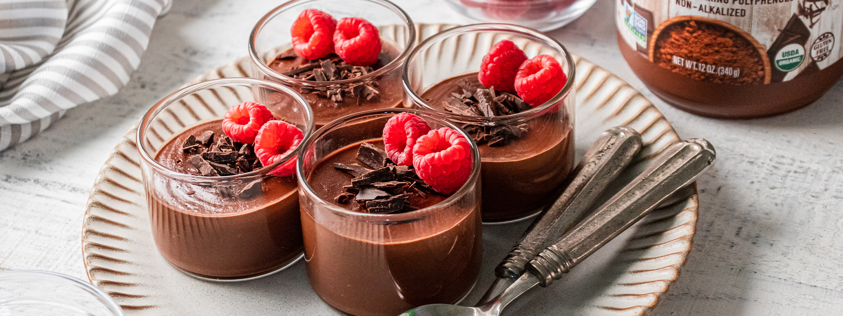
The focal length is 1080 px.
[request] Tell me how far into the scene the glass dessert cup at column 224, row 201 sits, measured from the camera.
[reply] Roughly 38.2 centimetres
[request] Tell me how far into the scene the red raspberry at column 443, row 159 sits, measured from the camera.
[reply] Roughly 36.1 centimetres
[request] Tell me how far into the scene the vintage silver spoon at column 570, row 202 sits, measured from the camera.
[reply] Roughly 41.0 centimetres
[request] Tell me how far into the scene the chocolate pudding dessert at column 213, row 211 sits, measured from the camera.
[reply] Roughly 38.1 centimetres
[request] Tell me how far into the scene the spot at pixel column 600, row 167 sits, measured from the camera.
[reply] Roughly 42.4 centimetres
